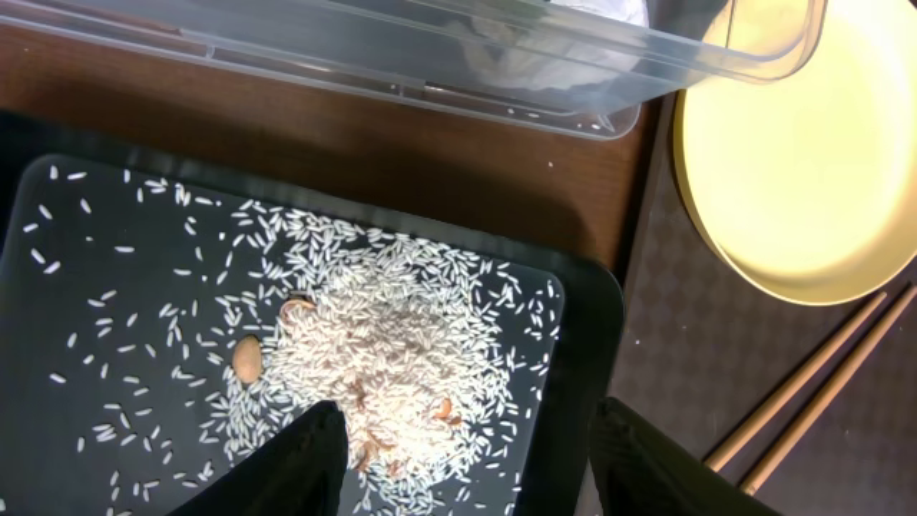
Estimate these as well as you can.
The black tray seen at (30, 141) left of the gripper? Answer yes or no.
Yes
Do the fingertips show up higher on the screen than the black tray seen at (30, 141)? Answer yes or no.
No.
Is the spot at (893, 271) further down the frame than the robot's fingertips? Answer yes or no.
No.
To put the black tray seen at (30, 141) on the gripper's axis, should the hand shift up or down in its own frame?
Up.
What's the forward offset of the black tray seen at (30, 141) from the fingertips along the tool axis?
4.3 inches.
